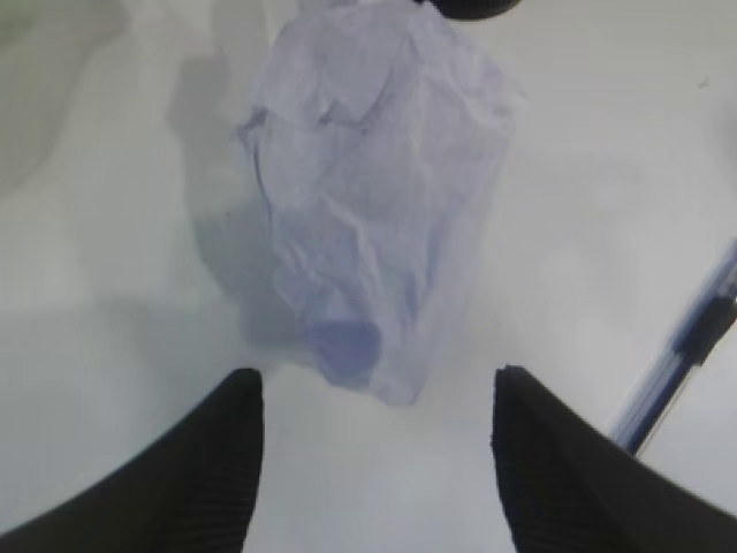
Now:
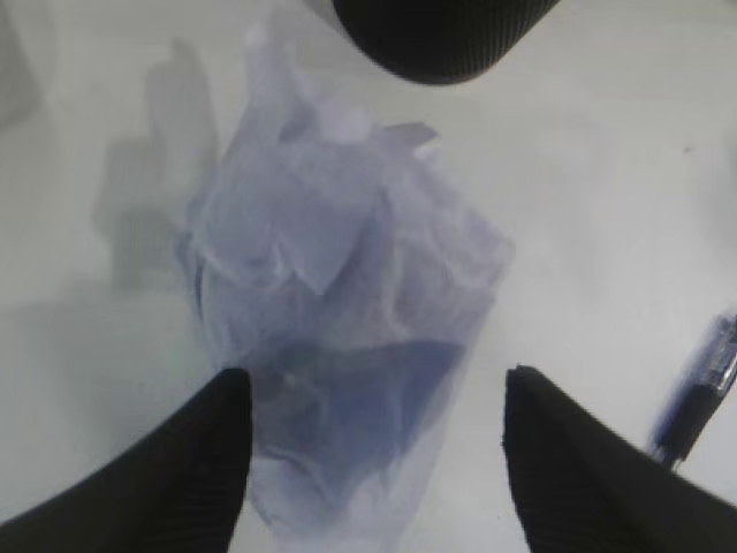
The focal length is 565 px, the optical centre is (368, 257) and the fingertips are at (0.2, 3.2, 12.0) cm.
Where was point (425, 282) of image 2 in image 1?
[447, 119]
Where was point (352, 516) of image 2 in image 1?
[384, 341]
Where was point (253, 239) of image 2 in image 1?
[303, 84]
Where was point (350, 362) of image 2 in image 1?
[384, 192]
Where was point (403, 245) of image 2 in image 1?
[427, 82]
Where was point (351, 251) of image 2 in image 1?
[383, 86]
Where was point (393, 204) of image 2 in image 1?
[418, 45]
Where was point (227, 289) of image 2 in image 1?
[281, 138]
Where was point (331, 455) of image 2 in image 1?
[367, 275]
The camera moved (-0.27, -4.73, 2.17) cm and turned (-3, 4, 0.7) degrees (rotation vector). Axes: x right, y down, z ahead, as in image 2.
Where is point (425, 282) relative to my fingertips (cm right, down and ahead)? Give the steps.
In image 1: (447, 119)
Lens distortion: small
With the camera's turn undone = (447, 119) rotated by (3, -4, -0.7) degrees = (406, 88)
Shift in y = 88 - 282 = -194 px
Pixels from centre = 88 - 257 = -169 px
Depth = (focal length · move down - pixels from centre · move ahead) / shift = (565 · (-4.73) - (-169) · 2.17) / (-194) = (-2672.45 - (-366.73)) / (-194) = -2305.72 / (-194) = 11.9 cm
Right of the camera = (x - centre x) · depth / focal length = (425 - 368) · 11.9 / 565 = 1.2 cm
Down from the camera = (y - centre y) · depth / focal length = (282 - 257) · 11.9 / 565 = 0.5 cm
Offset = (right, down, depth) - fingertips = (1.2, 0.5, 11.9) - (0.2, 3.2, 12.0) = (1.0, -2.7, -0.1) cm
Is that point where the fingertips would close? no
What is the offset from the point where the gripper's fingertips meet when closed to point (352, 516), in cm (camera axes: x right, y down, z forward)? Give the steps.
In image 1: (384, 341)
Lens distortion: small
With the camera's turn undone = (384, 341) rotated by (3, -4, -0.7) degrees = (345, 311)
Shift in y = 311 - 516 = -205 px
Pixels from centre = 311 - 257 = 54 px
Depth = (focal length · move down - pixels from centre · move ahead) / shift = (565 · (-4.73) - 54 · 2.17) / (-205) = (-2672.45 - 117.18) / (-205) = -2789.63 / (-205) = 13.6 cm
Right of the camera = (x - centre x) · depth / focal length = (352 - 368) · 13.6 / 565 = -0.4 cm
Down from the camera = (y - centre y) · depth / focal length = (516 - 257) · 13.6 / 565 = 6.2 cm
Offset = (right, down, depth) - fingertips = (-0.4, 6.2, 13.6) - (0.2, 3.2, 12.0) = (-0.6, 3.0, 1.6) cm
Is that point where the fingertips would close? no
